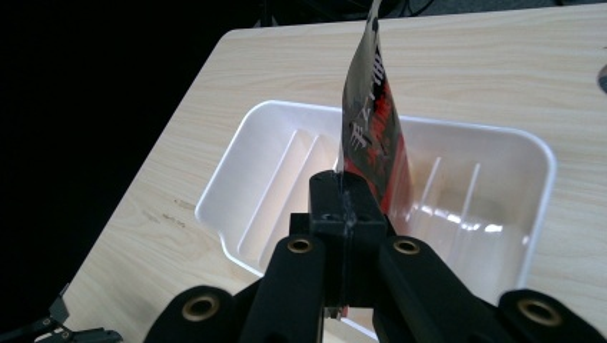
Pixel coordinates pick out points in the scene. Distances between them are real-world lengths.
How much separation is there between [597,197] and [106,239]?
1.806ft

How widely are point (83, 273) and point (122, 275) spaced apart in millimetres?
84

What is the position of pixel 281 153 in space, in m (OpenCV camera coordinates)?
(-0.022, -0.018, 0.313)

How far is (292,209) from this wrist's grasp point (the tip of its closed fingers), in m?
0.16

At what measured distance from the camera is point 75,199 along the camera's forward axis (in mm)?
470

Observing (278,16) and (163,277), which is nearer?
(163,277)

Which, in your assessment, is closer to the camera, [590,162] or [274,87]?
[590,162]

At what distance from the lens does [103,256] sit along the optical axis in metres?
0.43

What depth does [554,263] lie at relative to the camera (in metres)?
0.22

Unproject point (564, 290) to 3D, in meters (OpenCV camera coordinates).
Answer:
(0.176, 0.081, 0.208)

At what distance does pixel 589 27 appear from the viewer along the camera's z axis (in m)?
0.28

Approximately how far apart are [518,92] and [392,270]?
0.955 ft

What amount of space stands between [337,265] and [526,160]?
16.9cm

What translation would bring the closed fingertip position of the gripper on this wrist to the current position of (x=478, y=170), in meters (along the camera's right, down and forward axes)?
(0.108, -0.007, 0.094)

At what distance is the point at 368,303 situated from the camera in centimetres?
8.1

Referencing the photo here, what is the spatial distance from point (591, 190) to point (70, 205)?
610mm

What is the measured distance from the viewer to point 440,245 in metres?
0.25

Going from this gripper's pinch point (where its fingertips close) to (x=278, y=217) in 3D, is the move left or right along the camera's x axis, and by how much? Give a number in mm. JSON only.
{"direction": "left", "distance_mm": 29}

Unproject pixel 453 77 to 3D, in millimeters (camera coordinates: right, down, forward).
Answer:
(152, -95, 313)

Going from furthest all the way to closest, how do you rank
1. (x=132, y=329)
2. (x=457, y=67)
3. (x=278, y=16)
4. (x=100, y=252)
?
(x=278, y=16), (x=100, y=252), (x=132, y=329), (x=457, y=67)

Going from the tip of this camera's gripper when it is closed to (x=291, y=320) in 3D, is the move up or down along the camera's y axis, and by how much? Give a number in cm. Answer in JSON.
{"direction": "down", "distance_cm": 1.8}

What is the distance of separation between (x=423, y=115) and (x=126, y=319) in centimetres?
40.8

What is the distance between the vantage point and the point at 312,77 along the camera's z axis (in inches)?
15.89

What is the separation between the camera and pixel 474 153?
0.21 metres

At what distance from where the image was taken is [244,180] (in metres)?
0.29

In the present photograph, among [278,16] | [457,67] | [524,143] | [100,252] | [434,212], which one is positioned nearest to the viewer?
[524,143]

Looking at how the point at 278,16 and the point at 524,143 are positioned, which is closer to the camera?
the point at 524,143
